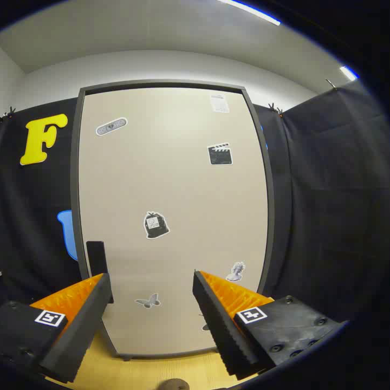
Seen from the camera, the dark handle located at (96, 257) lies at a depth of 9.6 in.
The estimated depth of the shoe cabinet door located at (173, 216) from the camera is 11.0 in.
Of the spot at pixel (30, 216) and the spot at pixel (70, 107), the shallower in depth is the spot at pixel (30, 216).
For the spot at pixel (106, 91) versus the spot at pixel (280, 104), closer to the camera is the spot at pixel (106, 91).
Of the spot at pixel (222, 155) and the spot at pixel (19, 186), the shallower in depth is the spot at pixel (222, 155).
